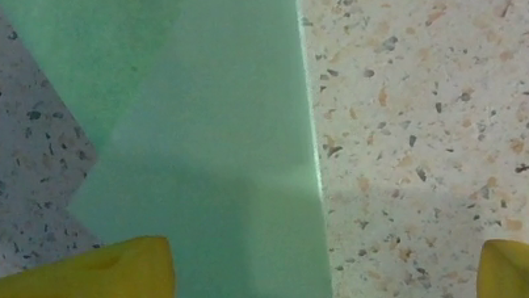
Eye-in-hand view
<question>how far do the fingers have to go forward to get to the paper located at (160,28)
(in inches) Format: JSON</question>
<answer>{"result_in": 2.5}</answer>
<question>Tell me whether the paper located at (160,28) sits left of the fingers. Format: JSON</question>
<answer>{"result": true}</answer>
